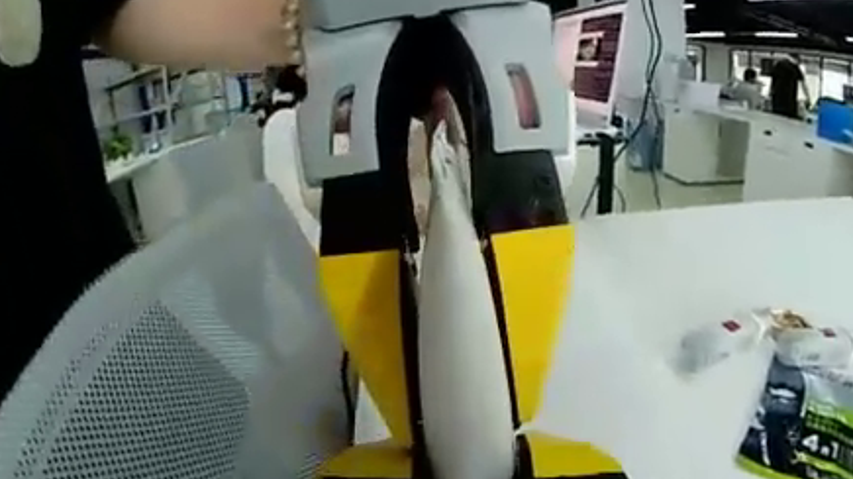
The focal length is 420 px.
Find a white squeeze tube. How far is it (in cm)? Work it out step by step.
Pixel: (465, 399)
Opposite edges: (420, 374), (504, 364)
Span in pixels = √((504 - 420)² + (374 - 364)²) = 85 px
True span ≈ 1.9 cm
Depth = focal length · true span / span in pixels = 420 · 1.9 / 85 = 9.4 cm
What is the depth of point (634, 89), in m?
4.02
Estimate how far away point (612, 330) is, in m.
0.38
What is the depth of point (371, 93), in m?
0.12
